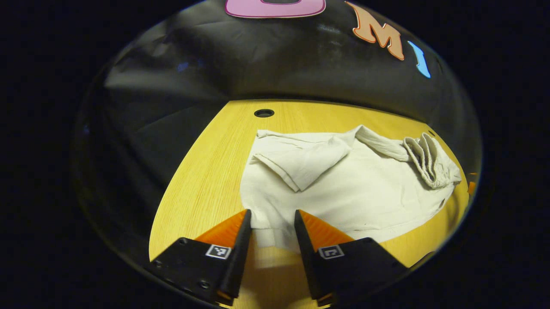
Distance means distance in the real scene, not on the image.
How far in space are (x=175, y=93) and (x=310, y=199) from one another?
1.601 feet

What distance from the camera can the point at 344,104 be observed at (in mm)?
435

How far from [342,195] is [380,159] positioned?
12.9 centimetres

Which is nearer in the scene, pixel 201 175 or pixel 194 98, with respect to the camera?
pixel 201 175

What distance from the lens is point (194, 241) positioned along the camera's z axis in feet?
0.214

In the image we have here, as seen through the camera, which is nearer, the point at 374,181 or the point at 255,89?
the point at 374,181

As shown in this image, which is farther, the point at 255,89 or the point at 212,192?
the point at 255,89

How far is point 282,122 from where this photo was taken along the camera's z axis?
31.2 cm

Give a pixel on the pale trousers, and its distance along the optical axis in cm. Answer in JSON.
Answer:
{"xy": [343, 189], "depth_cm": 15.3}

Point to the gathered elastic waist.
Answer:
(429,159)

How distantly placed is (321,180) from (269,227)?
0.304 ft

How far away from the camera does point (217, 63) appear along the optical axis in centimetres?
27.2

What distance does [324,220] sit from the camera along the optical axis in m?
0.127

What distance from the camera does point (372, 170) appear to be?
0.179 metres

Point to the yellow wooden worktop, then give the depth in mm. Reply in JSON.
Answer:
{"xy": [206, 180], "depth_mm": 174}

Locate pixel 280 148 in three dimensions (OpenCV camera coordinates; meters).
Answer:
(0.009, -0.018, 0.232)

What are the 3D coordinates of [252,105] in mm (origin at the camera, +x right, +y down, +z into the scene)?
(-69, -183, 390)

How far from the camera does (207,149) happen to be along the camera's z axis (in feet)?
0.744

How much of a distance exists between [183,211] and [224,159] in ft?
0.367

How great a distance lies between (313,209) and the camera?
141 mm
